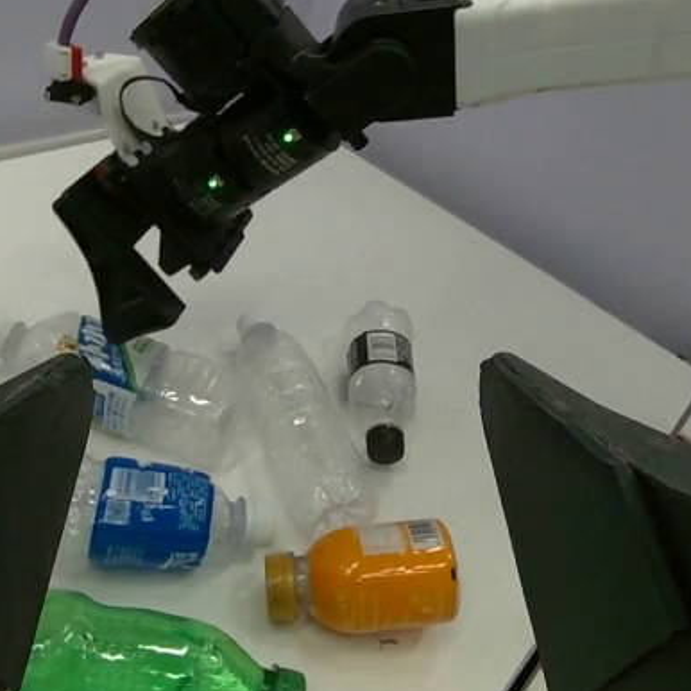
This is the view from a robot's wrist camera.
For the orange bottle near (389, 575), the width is 6.1 cm.
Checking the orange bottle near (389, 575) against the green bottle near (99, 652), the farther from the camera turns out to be the orange bottle.
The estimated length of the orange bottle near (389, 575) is 11.6 cm.
